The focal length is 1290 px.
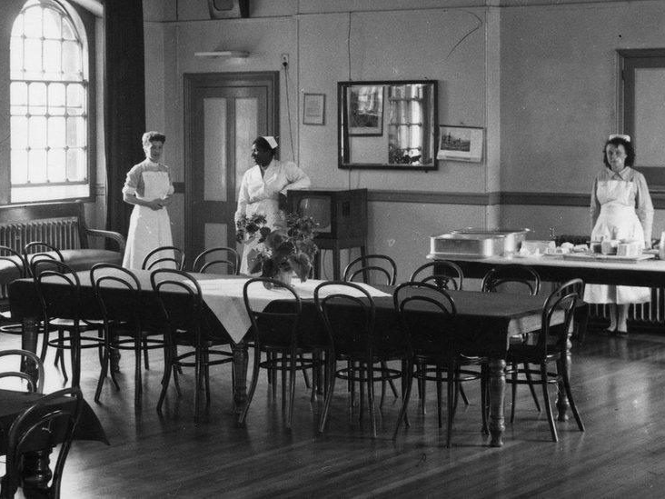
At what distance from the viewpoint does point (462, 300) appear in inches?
275

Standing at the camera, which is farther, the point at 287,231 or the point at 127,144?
the point at 127,144

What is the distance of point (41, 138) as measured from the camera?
12.3 m

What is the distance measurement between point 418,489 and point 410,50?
20.9 feet

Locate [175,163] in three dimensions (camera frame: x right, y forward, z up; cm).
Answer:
(-159, 1302, 87)

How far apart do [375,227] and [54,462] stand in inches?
231

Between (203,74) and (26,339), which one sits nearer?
(26,339)

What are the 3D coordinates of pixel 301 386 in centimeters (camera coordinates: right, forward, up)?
(-20, 814, -87)

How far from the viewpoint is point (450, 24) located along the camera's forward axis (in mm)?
11194

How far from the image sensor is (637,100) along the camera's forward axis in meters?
10.5

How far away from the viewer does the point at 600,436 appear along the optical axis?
6.76 m

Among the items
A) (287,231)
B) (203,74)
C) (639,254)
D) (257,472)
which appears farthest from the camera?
(203,74)

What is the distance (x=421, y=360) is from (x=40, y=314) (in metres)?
2.44

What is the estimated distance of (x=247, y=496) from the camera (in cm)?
560

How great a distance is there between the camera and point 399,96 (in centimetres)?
1150

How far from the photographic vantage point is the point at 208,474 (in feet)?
19.6

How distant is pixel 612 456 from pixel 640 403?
1378mm

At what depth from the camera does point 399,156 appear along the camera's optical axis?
11567 mm

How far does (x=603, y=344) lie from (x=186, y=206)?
492cm

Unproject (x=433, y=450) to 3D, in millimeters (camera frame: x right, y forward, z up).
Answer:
(511, 6488, -1013)

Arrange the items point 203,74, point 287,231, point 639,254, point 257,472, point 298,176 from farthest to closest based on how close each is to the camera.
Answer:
point 203,74, point 298,176, point 639,254, point 287,231, point 257,472

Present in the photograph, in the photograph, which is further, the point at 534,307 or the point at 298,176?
the point at 298,176

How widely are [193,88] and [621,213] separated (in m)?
4.88
